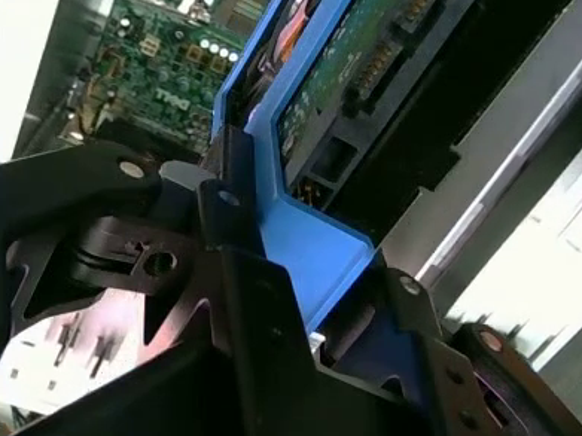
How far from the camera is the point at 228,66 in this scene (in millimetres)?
423

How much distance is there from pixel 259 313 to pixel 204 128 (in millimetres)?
377

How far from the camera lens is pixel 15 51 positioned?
271 millimetres

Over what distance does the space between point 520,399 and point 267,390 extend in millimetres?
58

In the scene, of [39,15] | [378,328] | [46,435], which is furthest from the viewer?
[39,15]

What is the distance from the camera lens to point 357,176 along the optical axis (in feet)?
0.428

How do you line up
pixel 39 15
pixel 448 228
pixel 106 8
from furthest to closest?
pixel 106 8 > pixel 448 228 > pixel 39 15

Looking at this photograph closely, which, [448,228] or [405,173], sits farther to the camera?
[448,228]

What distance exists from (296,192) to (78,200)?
2.10 inches

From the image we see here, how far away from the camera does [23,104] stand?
284mm

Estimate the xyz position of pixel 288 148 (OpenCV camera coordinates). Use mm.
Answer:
(-1, -17, 142)

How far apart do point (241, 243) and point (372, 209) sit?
0.040 meters

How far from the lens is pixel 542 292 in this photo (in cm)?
57.8

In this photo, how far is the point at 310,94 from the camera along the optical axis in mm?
144

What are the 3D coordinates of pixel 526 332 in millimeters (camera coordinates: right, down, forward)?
(232, 114, 602)

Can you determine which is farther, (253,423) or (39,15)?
(39,15)

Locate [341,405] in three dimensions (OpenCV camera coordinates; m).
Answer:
(0.007, 0.027, 0.085)

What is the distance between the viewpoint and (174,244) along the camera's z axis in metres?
0.107

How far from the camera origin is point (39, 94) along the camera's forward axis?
30.4 cm

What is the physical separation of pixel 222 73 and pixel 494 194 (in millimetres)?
211

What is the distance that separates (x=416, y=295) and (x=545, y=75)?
0.247 meters

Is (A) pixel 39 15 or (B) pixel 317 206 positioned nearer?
(B) pixel 317 206

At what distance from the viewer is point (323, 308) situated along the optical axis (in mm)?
132
